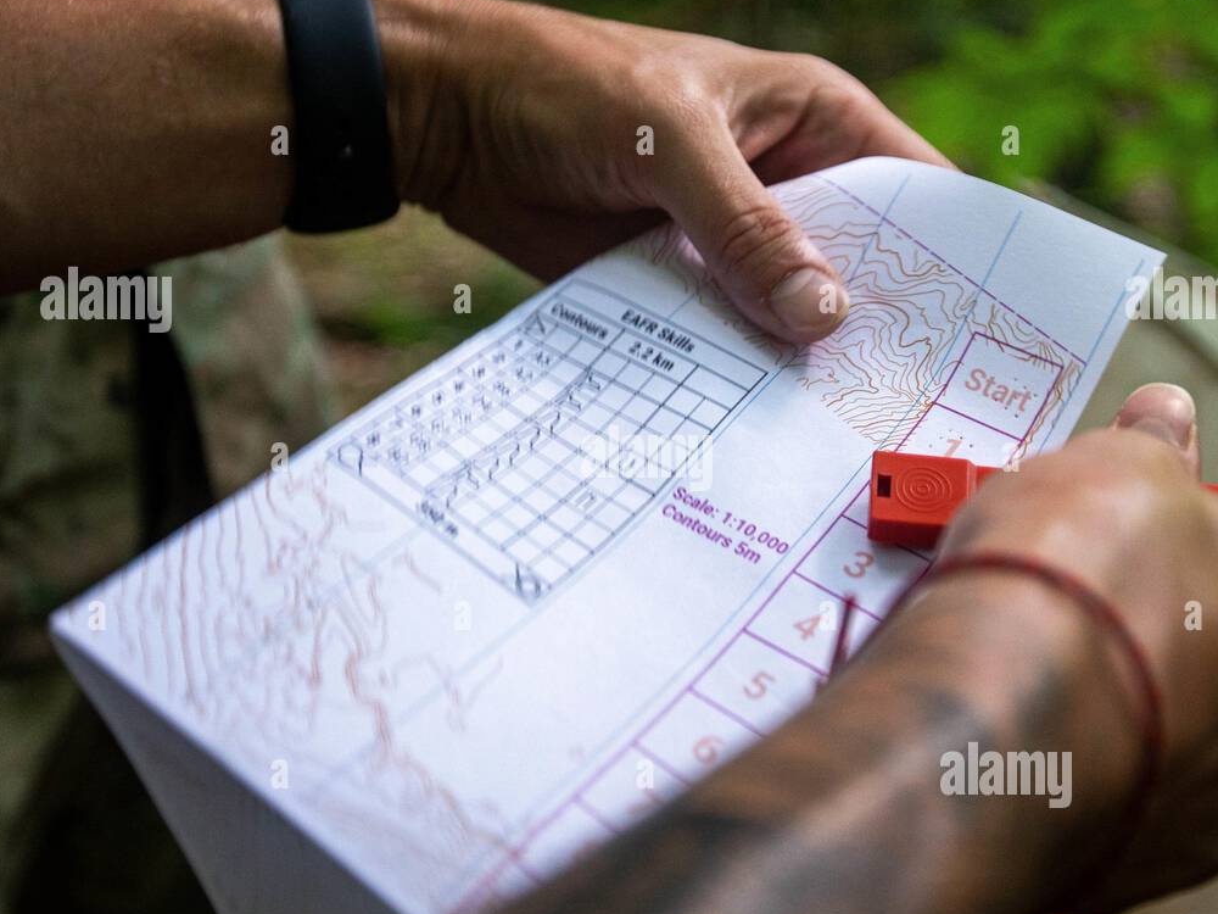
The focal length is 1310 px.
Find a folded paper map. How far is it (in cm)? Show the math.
Position in the image: (574, 564)
Edge pixels: (171, 825), (1105, 232)
Size in pixels = sqrt((1105 - 171)^2 + (825 - 232)^2) = 1106 px
Real size: about 26.1 cm
Depth = focal length * real size / size in pixels = 1310 * 26.1 / 1106 = 30.9 cm
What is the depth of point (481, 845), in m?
0.265
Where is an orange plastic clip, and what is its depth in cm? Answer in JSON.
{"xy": [953, 480], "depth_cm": 31.8}
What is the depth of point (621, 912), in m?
0.219
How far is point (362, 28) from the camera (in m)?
0.439
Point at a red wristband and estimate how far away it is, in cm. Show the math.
Position in the image: (1128, 650)
Edge pixels: (1021, 555), (1151, 798)
Size in pixels = sqrt((1151 - 1021)^2 + (798 - 555)^2) = 276 px
Real size: about 5.0 cm
Depth = focal length * real size / size in pixels = 1310 * 5.0 / 276 = 23.7 cm
